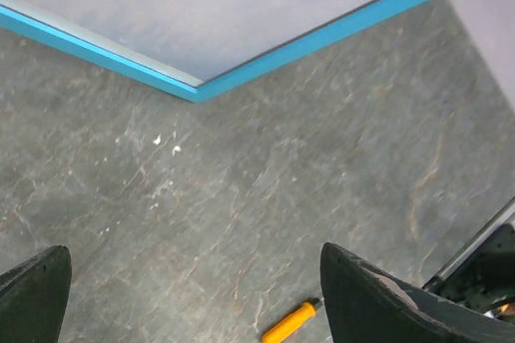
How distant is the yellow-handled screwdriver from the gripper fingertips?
38.8 cm
